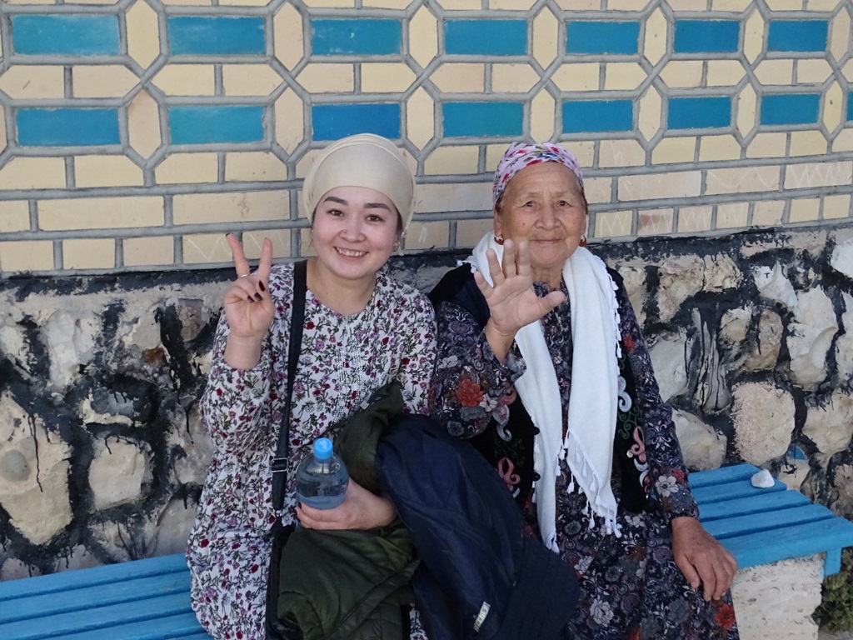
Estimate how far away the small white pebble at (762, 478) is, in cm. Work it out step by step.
Edges: (750, 480), (775, 480)
Physical size ≈ 8.3 cm
Size in the image = 775 - 750 = 25 px
Focal length ≈ 930 px
Depth = focal length * physical size / size in the image = 930 * 8.3 / 25 = 308.8 cm
